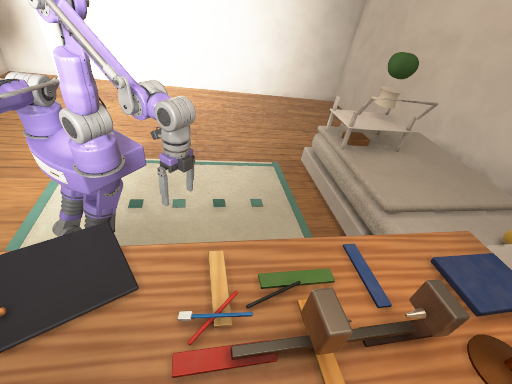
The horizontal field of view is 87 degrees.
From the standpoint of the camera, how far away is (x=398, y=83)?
3.491 m

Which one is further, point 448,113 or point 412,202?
point 448,113

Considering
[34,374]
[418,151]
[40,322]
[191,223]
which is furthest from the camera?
[418,151]

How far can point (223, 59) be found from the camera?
4254mm

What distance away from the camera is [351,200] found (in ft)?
6.834

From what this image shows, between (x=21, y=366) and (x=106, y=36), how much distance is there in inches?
173.09

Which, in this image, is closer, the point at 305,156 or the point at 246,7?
the point at 305,156

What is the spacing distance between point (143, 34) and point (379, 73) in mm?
3413

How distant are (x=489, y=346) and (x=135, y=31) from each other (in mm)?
4713

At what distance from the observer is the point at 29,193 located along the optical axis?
6.630ft

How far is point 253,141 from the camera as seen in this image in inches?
128.18

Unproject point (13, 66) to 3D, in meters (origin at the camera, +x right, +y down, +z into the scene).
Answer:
(-3.413, -1.766, 3.793)

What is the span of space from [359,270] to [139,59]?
4.377 meters

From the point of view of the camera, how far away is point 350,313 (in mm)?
802

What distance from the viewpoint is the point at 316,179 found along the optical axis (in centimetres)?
258.8

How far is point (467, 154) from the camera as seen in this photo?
2627 mm

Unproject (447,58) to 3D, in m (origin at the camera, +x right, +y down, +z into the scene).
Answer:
(2.012, -1.403, 2.831)

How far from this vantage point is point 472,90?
2.582 meters

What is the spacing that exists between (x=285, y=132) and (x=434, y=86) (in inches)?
68.46

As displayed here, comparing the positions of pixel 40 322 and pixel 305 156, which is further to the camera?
pixel 305 156

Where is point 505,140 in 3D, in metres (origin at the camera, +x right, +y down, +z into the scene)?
(2.141, -0.442, 2.312)

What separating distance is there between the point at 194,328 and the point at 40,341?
34.8 cm

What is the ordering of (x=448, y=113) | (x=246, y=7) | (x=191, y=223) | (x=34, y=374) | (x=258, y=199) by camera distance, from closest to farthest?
(x=34, y=374)
(x=191, y=223)
(x=258, y=199)
(x=448, y=113)
(x=246, y=7)
